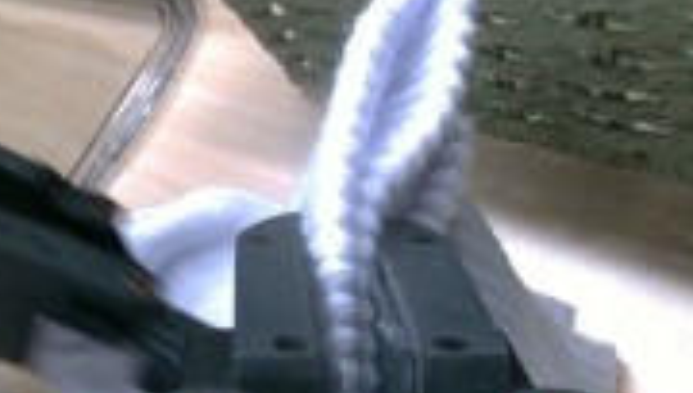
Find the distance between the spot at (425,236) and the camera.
107 mm.
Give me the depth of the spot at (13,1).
398 mm.
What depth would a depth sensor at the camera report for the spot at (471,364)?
77 mm.
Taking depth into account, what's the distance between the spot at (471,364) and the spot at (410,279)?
17 mm.
